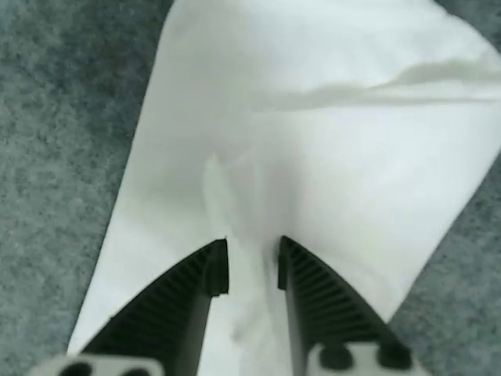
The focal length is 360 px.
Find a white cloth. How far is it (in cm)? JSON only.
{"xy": [333, 124], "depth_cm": 12.5}
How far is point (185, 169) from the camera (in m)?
0.14
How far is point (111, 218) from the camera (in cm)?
14.6
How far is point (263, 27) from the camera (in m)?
0.12
